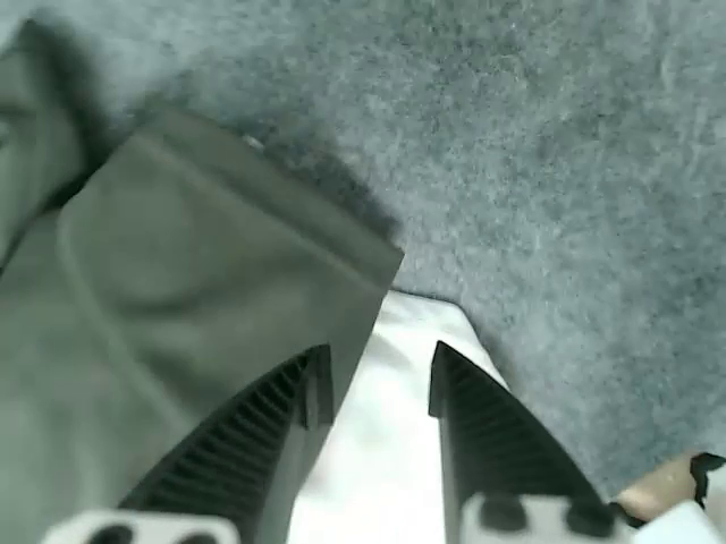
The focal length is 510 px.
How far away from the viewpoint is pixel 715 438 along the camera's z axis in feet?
0.742

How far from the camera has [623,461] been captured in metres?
0.232

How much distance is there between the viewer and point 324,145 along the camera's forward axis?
19.4 centimetres

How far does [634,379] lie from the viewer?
0.719ft

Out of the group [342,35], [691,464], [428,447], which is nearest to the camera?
[342,35]

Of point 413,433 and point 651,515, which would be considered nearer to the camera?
point 413,433

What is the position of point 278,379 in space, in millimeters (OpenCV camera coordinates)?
(-19, 24, 118)

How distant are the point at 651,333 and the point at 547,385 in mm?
47

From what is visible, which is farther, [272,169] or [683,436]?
[683,436]

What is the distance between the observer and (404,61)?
18.3 cm

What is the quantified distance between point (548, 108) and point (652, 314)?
95mm

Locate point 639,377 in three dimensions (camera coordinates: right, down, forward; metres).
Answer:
(0.118, 0.045, 0.219)

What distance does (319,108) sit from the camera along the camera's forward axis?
190 millimetres

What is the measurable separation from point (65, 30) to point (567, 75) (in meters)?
0.181

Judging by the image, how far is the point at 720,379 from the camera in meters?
0.217

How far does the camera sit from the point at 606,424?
0.227 m
